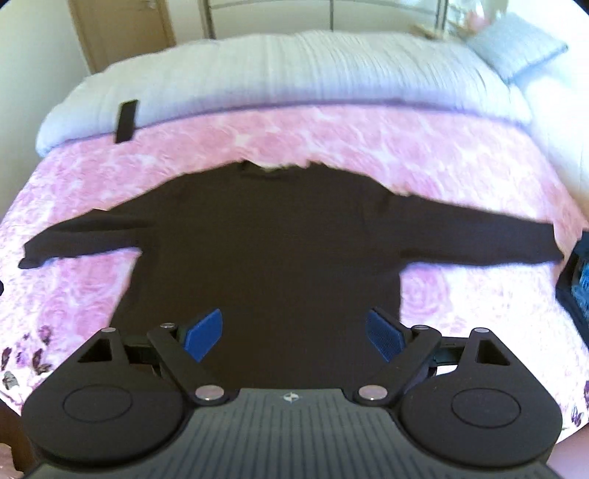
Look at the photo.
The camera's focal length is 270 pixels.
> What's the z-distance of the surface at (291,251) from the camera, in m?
0.333 m
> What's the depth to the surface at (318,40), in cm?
44.5 cm
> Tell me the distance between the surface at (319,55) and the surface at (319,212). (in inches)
12.7 in
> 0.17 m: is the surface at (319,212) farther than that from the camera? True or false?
True
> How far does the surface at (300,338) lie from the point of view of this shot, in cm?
28.4 cm
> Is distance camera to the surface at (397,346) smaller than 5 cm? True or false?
False
